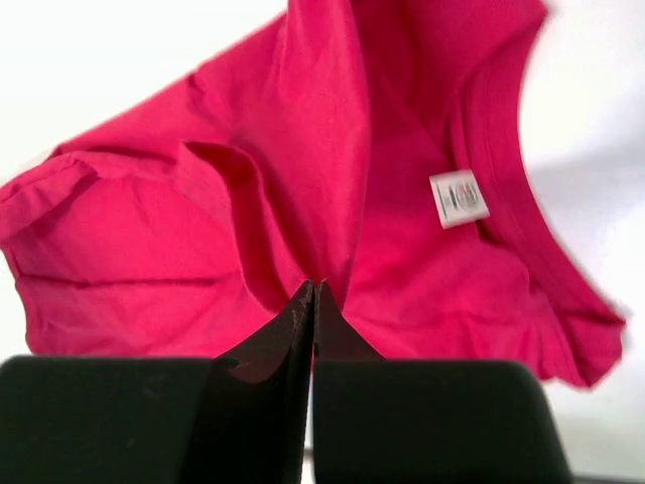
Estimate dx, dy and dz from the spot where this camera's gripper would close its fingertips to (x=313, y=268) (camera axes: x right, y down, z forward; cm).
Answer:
(-0.4, -0.2, 8.4)

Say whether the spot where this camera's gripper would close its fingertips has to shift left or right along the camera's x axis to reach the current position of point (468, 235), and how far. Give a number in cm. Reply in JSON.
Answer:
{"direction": "right", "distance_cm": 8.5}

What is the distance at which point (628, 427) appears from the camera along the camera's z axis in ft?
0.791

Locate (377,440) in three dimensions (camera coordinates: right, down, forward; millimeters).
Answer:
(3, 15, 30)

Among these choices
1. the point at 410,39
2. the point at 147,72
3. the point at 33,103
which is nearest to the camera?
the point at 410,39

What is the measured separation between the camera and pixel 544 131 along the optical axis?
0.206 metres

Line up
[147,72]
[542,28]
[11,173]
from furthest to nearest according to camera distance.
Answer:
[11,173], [147,72], [542,28]

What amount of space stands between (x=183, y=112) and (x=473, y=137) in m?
0.202

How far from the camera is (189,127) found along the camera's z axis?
11.36 inches

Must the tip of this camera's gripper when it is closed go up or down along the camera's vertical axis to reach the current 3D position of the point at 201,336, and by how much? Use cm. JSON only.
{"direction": "down", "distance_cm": 7.1}

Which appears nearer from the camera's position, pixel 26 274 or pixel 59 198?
pixel 59 198

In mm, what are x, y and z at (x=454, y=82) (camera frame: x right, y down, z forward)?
(67, -85, 214)

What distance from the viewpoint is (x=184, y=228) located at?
1.106 feet

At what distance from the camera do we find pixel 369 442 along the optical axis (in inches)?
1.18

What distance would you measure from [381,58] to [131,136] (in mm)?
215

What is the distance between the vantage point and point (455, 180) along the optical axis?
0.706 ft

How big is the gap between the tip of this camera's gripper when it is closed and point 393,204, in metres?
0.116

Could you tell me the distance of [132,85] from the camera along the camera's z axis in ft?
1.021

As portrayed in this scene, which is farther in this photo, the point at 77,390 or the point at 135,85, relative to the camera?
the point at 135,85

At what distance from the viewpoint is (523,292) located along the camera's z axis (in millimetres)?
218

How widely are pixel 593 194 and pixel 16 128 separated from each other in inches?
19.66

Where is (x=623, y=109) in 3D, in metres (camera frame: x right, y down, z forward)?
(0.142, -0.063, 0.190)

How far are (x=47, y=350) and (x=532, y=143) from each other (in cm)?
57.2

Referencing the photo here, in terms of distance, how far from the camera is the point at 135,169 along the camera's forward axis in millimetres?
324

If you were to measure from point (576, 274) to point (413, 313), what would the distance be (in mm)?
98

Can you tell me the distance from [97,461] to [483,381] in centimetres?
3.1

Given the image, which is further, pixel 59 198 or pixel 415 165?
pixel 59 198
